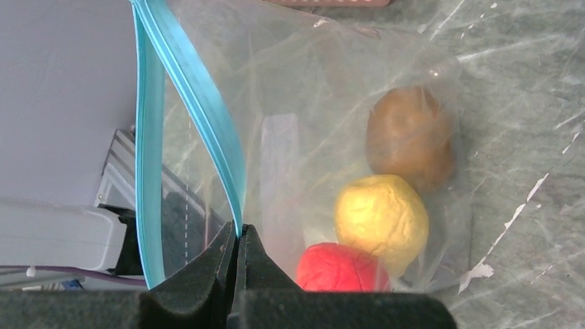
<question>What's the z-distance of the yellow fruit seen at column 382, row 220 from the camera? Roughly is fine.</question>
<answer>250 mm.</answer>
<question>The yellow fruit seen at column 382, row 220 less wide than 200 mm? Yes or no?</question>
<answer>Yes.</answer>
